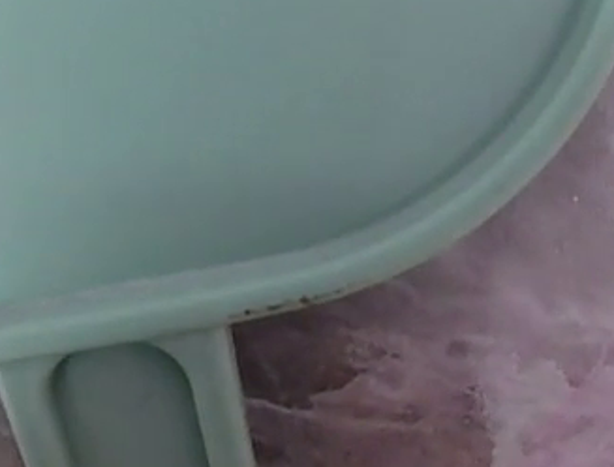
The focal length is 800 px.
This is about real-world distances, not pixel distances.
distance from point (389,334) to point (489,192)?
1.9 centimeters
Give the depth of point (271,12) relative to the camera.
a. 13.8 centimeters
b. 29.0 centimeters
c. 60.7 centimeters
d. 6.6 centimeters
d
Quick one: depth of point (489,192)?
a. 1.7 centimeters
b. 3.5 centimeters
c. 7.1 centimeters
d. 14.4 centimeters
c
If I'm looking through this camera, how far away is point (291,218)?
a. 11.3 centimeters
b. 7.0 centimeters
b
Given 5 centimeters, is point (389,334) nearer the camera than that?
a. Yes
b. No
b
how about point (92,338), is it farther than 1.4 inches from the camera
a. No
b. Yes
b
